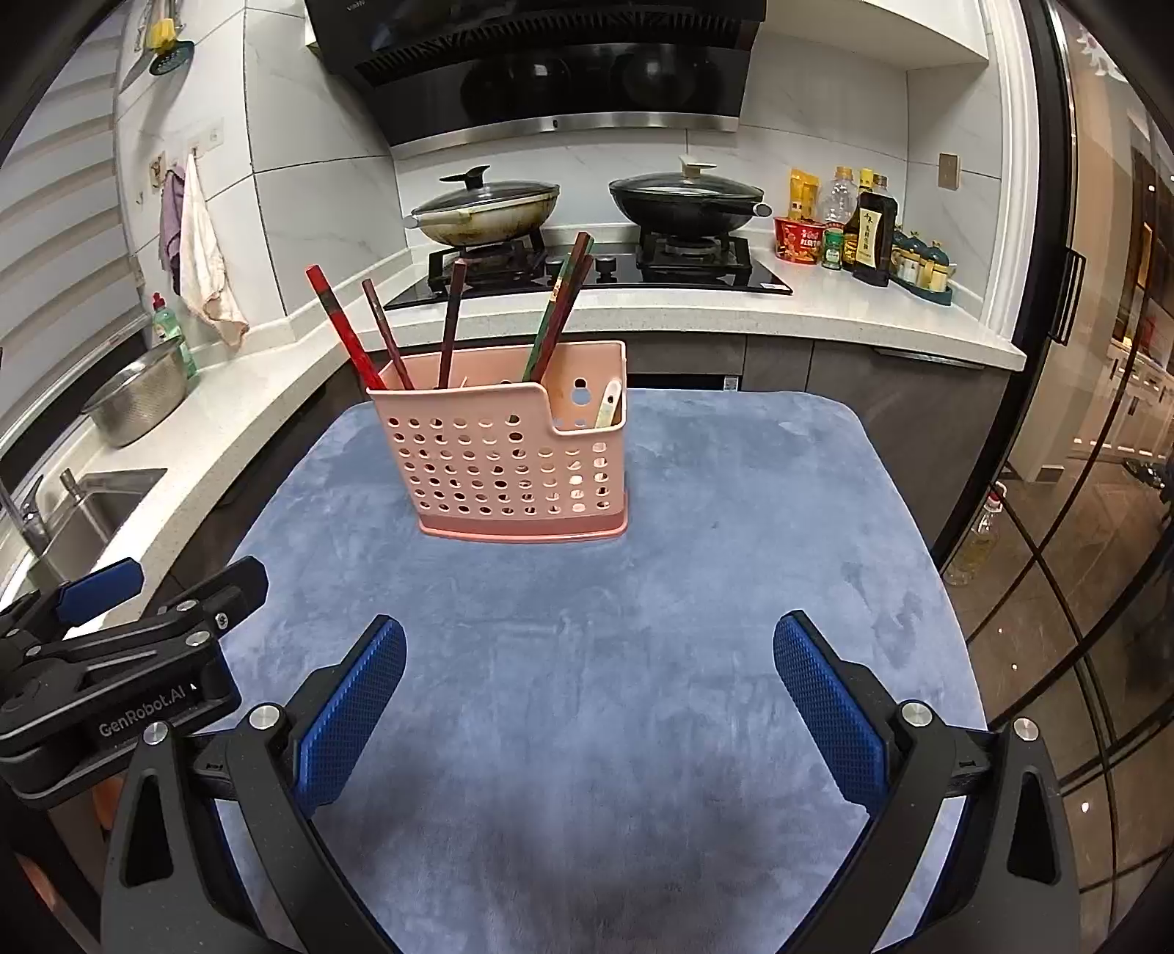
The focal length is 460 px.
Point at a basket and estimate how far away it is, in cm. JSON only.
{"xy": [499, 461], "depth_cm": 32.4}
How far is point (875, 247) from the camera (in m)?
0.749
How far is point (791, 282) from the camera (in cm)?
76.5
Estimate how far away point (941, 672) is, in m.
0.244
